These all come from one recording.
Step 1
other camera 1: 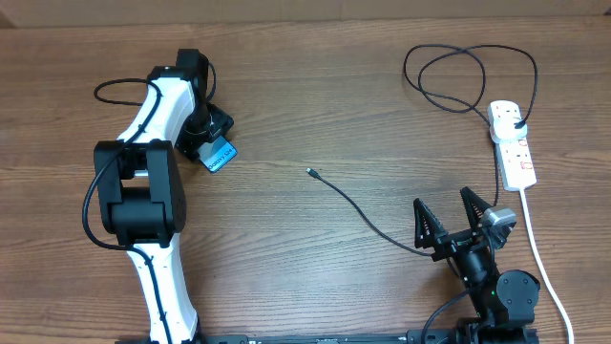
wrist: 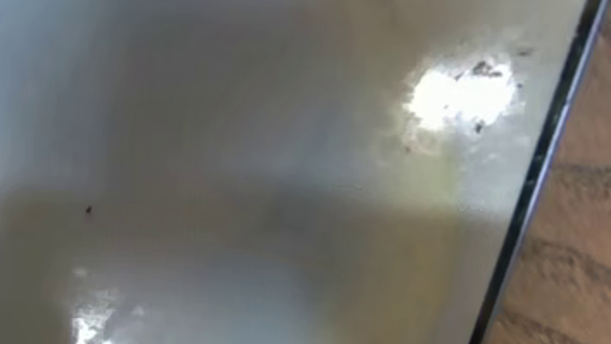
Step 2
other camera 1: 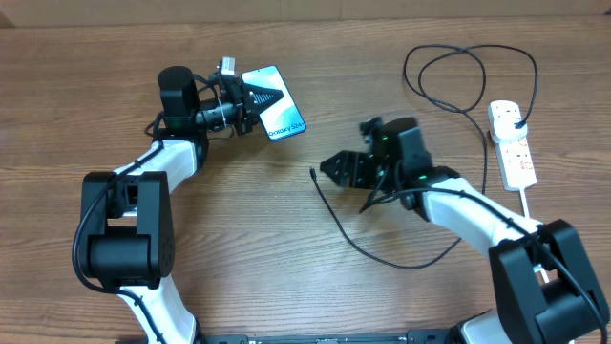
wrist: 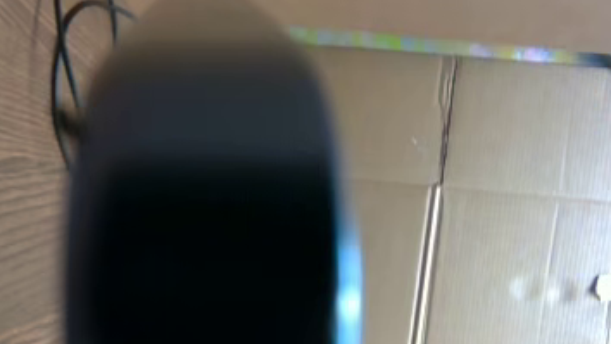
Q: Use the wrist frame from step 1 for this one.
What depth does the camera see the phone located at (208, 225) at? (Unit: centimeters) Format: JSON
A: {"result_cm": 7.6}
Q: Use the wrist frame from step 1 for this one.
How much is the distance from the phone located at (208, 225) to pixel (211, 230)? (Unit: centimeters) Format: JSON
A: {"result_cm": 0.1}
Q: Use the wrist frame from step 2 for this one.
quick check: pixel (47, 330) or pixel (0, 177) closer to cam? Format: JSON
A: {"result": "pixel (0, 177)"}
